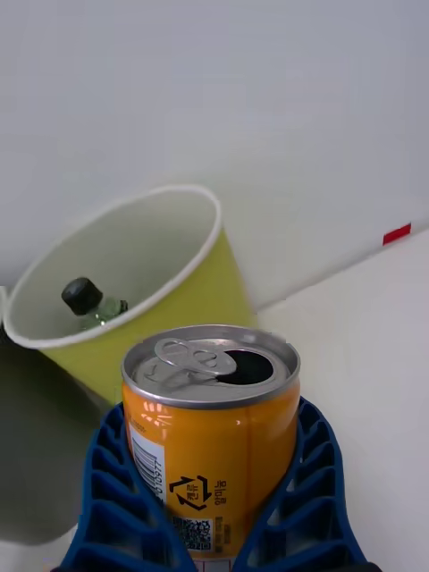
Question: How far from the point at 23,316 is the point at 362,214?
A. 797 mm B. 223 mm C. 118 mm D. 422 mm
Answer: D

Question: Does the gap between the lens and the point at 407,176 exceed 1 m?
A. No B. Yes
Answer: A

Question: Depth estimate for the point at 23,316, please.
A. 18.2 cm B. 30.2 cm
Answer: B

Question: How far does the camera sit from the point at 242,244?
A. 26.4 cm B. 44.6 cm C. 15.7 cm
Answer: B

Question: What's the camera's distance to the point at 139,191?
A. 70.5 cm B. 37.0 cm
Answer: B

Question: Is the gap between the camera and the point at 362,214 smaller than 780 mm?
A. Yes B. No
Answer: A

